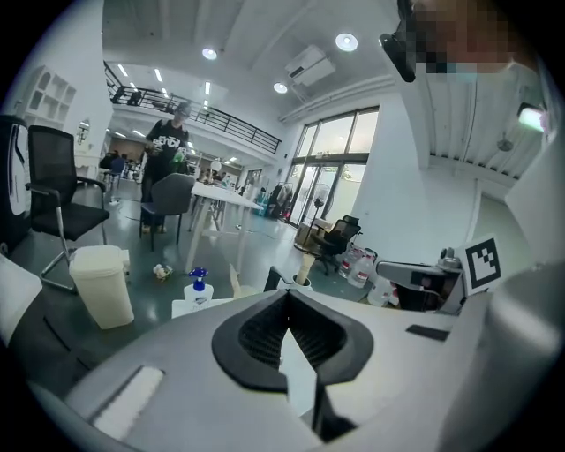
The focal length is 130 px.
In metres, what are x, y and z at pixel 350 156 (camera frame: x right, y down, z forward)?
(1.798, -1.848, 3.190)

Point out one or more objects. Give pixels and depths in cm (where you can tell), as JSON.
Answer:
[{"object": "toothbrush", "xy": [305, 264], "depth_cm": 51.6}, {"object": "cup", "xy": [296, 285]}]

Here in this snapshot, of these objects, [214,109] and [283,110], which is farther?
[283,110]

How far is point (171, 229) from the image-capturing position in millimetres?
1553

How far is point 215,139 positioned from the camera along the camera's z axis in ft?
14.001

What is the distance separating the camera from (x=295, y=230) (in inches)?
165.46

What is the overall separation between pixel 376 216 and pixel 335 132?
127.59 inches

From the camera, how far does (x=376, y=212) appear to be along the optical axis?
7.687 feet

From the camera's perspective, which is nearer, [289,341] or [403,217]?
[289,341]

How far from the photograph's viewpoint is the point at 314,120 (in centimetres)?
445.5

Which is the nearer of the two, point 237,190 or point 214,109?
point 214,109

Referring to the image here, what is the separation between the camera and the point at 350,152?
323.9 cm

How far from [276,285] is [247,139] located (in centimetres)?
619.8

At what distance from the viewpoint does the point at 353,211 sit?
2.735 meters

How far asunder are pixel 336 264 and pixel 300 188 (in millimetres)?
3204

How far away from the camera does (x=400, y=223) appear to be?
77.14 inches

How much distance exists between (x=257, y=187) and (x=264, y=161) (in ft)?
4.131

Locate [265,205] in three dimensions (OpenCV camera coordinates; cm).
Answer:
(-67.4, -68.9, 473.2)
